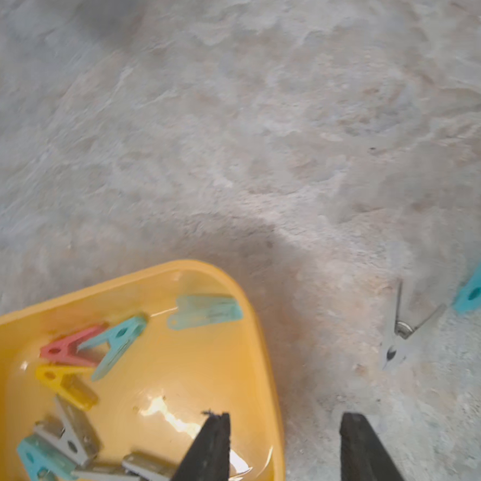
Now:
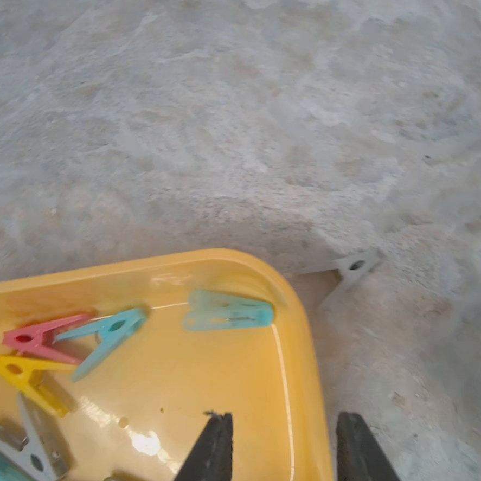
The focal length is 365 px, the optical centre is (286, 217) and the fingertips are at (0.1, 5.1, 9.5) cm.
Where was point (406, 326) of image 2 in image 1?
[363, 304]
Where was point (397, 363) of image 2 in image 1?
[358, 338]
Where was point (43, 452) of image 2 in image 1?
[76, 438]
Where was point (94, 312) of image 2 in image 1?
[105, 323]
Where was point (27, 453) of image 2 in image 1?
[65, 439]
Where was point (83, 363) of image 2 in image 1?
[99, 365]
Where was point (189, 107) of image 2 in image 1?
[165, 141]
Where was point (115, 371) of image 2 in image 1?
[125, 369]
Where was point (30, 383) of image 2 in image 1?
[62, 385]
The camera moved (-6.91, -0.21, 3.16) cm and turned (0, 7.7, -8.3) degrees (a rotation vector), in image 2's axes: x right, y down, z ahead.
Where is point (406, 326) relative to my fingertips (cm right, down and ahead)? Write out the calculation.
Match in image 1: (363, 304)
Lens distortion: small
With the camera's turn undone = (363, 304) rotated by (0, -7.7, 8.3) degrees = (300, 309)
Parallax in x = 300 - 406 = -106 px
Pixels from centre = 300 - 286 = 14 px
Depth = (focal length * move right - pixels from centre * move ahead) / parallax = (365 * (-6.91) - 14 * 3.16) / (-106) = (-2522.15 - 44.24) / (-106) = -2566.39 / (-106) = 24.2 cm
Right of the camera ~ 8.0 cm
Down from the camera ~ 6.8 cm
Offset = (right, down, depth) - fingertips = (8.0, 6.8, 24.2) - (0.1, 5.1, 9.5) = (7.9, 1.7, 14.7) cm
Would the fingertips close on that exact spot? no
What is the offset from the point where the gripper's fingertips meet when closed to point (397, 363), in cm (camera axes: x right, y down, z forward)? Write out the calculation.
Match in image 1: (358, 338)
Lens distortion: small
With the camera's turn undone = (358, 338) rotated by (0, -7.7, 8.3) degrees = (290, 342)
Parallax in x = 290 - 397 = -107 px
Pixels from centre = 290 - 286 = 4 px
Depth = (focal length * move right - pixels from centre * move ahead) / parallax = (365 * (-6.91) - 4 * 3.16) / (-107) = (-2522.15 - 12.64) / (-107) = -2534.79 / (-107) = 23.7 cm
Right of the camera ~ 7.2 cm
Down from the camera ~ 8.8 cm
Offset = (right, down, depth) - fingertips = (7.2, 8.8, 23.7) - (0.1, 5.1, 9.5) = (7.1, 3.7, 14.2) cm
Would the fingertips close on that exact spot? no
